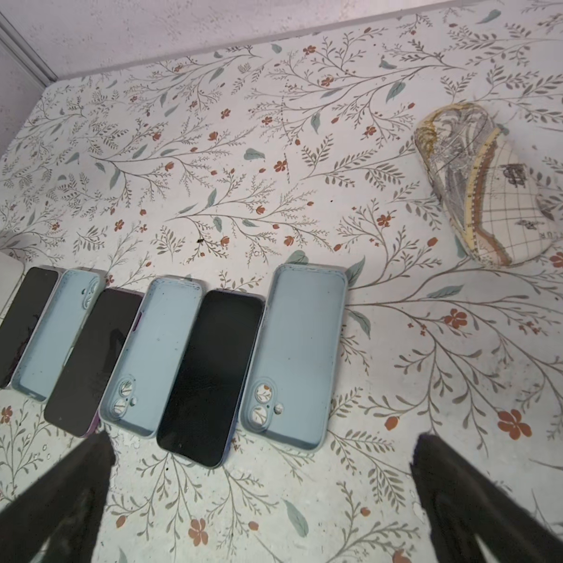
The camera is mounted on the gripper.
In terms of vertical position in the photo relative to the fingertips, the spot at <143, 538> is further down.
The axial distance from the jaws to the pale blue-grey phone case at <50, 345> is 25.1 cm.
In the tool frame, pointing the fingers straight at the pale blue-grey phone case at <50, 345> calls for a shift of 27.0 cm to the left and 16.0 cm down.
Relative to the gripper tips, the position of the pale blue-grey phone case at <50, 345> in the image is higher.
